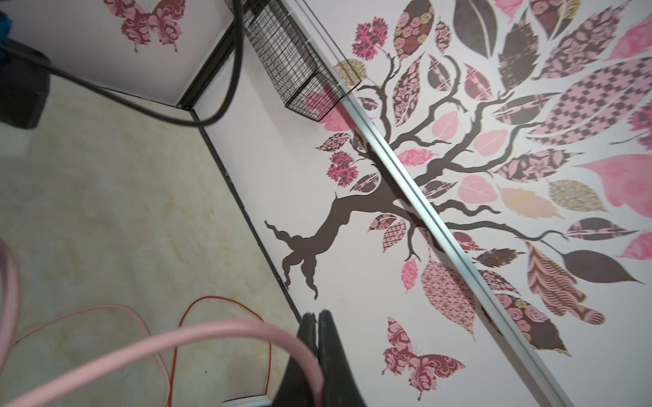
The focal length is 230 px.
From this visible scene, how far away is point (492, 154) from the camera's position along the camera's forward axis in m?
0.449

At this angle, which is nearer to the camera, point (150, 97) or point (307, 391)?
point (307, 391)

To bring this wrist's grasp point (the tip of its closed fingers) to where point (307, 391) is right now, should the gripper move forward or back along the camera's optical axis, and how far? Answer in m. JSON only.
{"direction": "back", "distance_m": 0.036}

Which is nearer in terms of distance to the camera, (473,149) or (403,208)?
(473,149)

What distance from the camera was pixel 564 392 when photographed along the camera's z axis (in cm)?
39.8

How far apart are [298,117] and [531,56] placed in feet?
1.612

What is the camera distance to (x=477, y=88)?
1.490ft

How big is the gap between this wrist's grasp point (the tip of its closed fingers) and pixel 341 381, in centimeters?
3.5

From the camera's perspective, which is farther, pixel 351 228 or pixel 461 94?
pixel 351 228

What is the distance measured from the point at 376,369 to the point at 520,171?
54.0 cm

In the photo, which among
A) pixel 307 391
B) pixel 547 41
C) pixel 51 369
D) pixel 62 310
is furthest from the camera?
pixel 547 41

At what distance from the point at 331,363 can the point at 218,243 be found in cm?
54.0

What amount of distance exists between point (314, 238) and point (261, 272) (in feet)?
0.532

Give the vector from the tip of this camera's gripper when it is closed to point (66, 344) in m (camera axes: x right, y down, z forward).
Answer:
(-0.316, 0.131, 0.195)

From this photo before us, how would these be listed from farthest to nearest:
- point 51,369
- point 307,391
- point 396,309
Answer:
point 396,309 → point 51,369 → point 307,391

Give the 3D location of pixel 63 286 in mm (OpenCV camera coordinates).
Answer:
(-349, 122, 315)

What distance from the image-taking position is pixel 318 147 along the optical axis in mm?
609

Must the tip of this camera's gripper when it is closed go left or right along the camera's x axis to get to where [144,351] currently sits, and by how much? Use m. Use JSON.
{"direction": "left", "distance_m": 0.046}

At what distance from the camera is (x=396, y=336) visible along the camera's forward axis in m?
0.562

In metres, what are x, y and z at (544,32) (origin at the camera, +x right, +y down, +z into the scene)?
(0.408, -0.269, 0.407)

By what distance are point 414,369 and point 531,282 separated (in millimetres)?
315

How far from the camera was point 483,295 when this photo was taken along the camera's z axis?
439 millimetres

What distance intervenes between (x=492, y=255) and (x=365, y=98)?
16.41 inches

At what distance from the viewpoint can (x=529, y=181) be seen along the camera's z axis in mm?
427

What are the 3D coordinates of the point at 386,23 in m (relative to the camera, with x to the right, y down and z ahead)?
(0.161, -0.362, 0.521)

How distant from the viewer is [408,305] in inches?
21.46

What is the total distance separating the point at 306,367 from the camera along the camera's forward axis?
6.3 cm
